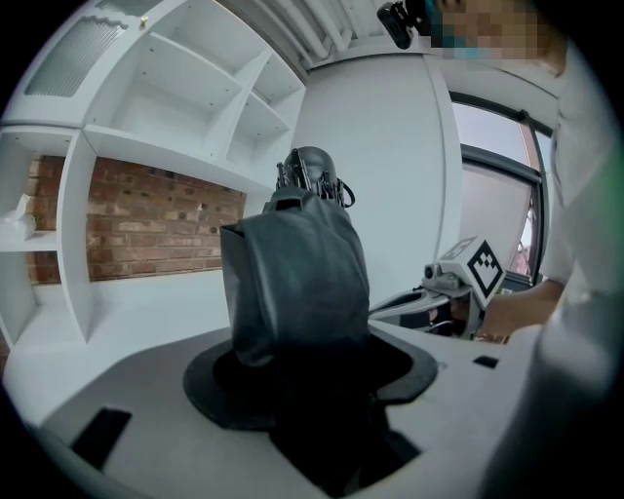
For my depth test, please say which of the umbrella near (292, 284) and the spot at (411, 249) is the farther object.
The spot at (411, 249)
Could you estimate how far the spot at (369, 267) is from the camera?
Around 78.9 centimeters
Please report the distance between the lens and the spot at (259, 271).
Around 6.0 centimeters
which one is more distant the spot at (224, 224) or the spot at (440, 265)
The spot at (224, 224)
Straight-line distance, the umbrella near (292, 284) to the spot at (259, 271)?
Around 1.6 centimeters
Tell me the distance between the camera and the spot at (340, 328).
Around 7.0 centimeters
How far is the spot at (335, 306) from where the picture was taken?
Around 7.0 centimeters
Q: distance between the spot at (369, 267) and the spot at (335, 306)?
Around 78.8 centimeters
